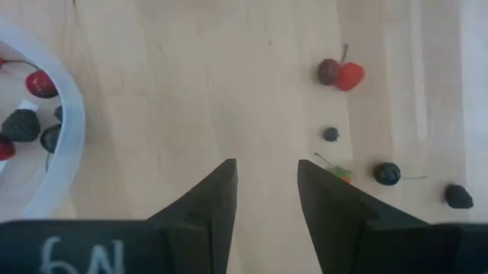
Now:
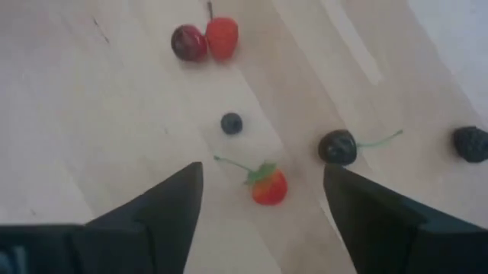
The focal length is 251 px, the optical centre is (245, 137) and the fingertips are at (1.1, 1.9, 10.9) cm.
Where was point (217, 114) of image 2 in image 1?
[322, 123]
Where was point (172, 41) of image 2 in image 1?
[319, 67]
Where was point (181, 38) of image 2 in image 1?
[326, 68]
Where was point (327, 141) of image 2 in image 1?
[384, 169]
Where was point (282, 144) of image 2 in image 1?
[352, 158]
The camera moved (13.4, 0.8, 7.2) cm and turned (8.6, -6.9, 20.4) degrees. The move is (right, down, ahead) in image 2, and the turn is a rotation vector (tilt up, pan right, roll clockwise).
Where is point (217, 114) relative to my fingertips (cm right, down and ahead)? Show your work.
In image 1: (322, 123)
Lens distortion: small
With the camera's turn undone = (322, 123) rotated by (-8.6, 6.9, -20.4) degrees = (352, 128)
Disparity in x = 352 − 217 = 135 px
Pixels from centre = 352 − 245 = 107 px
Depth = (focal length × move right − pixels from centre × move ahead) ÷ disparity = (251 × 13.4 − 107 × 7.2) ÷ 135 = (3363.4 − 770.4) ÷ 135 = 2593 ÷ 135 = 19.2 cm
Right of the camera = (x − centre x) × depth ÷ focal length = (217 − 245) × 19.2 ÷ 251 = -2.1 cm
Down from the camera = (y − centre y) × depth ÷ focal length = (114 − 137) × 19.2 ÷ 251 = -1.8 cm
From the fingertips = (right, down, depth) − fingertips = (-2.1, -1.8, 19.2) − (1.1, 1.9, 10.9) = (-3.2, -3.7, 8.3) cm
Would the fingertips close on that exact spot? no
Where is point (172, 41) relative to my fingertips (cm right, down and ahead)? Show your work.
In image 1: (319, 67)
Lens distortion: small
With the camera's turn undone = (319, 67) rotated by (-8.6, 6.9, -20.4) degrees = (326, 77)
Disparity in x = 326 − 172 = 154 px
Pixels from centre = 326 − 245 = 81 px
Depth = (focal length × move right − pixels from centre × move ahead) ÷ disparity = (251 × 13.4 − 81 × 7.2) ÷ 154 = (3363.4 − 583.2) ÷ 154 = 2780.2 ÷ 154 = 18.1 cm
Right of the camera = (x − centre x) × depth ÷ focal length = (172 − 245) × 18.1 ÷ 251 = -5.3 cm
Down from the camera = (y − centre y) × depth ÷ focal length = (41 − 137) × 18.1 ÷ 251 = -6.9 cm
From the fingertips = (right, down, depth) − fingertips = (-5.3, -6.9, 18.1) − (1.1, 1.9, 10.9) = (-6.4, -8.8, 7.2) cm
Would the fingertips close on that exact spot? no
